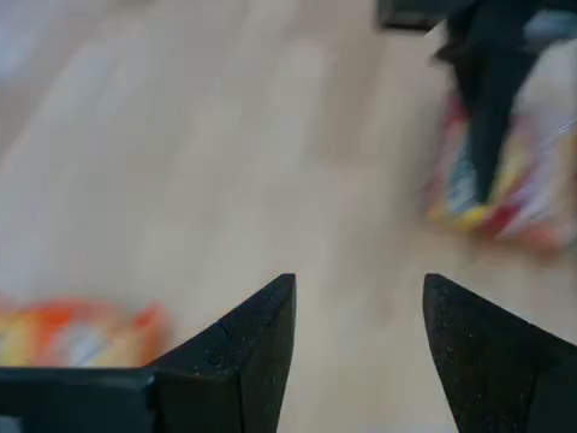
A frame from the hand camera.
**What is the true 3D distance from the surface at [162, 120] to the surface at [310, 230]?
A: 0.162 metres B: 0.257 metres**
A: 0.162 metres

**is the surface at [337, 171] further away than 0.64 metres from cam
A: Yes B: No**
B: No

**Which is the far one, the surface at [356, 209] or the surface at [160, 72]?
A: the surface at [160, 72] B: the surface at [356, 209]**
A: the surface at [160, 72]

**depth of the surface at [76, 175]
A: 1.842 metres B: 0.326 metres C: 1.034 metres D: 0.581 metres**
B: 0.326 metres

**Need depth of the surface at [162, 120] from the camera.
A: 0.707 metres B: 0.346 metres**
B: 0.346 metres

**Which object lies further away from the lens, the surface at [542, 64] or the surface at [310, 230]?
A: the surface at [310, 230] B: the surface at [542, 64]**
B: the surface at [542, 64]

